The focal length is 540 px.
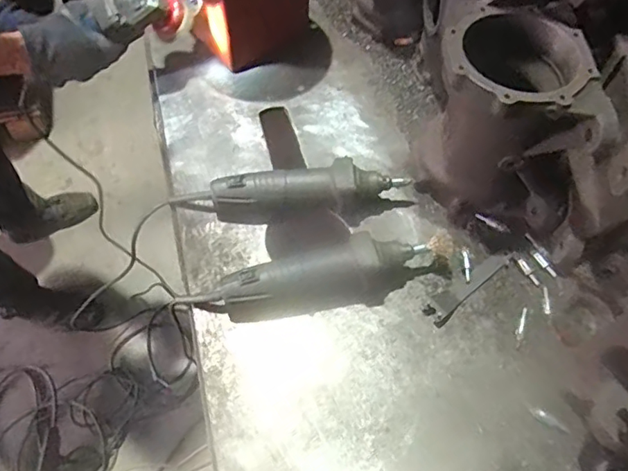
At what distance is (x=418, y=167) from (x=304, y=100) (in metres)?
0.231

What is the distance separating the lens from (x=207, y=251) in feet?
2.459

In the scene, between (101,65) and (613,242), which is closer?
(613,242)

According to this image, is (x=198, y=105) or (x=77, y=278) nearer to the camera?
(x=198, y=105)

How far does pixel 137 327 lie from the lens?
141.5 cm

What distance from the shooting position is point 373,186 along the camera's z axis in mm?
760

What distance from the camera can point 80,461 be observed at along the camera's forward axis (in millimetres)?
1263

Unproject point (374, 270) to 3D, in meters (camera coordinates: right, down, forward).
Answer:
(0.077, 0.044, 0.685)

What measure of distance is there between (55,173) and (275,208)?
1.190 meters

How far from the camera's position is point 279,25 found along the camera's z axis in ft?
3.044

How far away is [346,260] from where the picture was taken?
688mm

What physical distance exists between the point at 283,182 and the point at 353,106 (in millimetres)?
225

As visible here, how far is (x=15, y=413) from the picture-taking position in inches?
50.96

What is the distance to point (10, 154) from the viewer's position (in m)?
1.717

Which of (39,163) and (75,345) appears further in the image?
(39,163)

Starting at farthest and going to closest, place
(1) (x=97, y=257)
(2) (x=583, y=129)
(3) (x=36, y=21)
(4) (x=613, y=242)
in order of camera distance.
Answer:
(1) (x=97, y=257) → (3) (x=36, y=21) → (4) (x=613, y=242) → (2) (x=583, y=129)

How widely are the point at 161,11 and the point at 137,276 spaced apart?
0.813 meters

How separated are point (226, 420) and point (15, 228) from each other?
44.87 inches

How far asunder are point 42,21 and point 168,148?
0.263m

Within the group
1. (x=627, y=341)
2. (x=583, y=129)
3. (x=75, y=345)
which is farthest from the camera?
(x=75, y=345)

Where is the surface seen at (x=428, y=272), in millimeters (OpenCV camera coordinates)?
(157, 51, 737)

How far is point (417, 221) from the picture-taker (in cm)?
77.7

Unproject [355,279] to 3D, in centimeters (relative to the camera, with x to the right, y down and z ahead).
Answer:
(5.3, 5.6, 68.7)
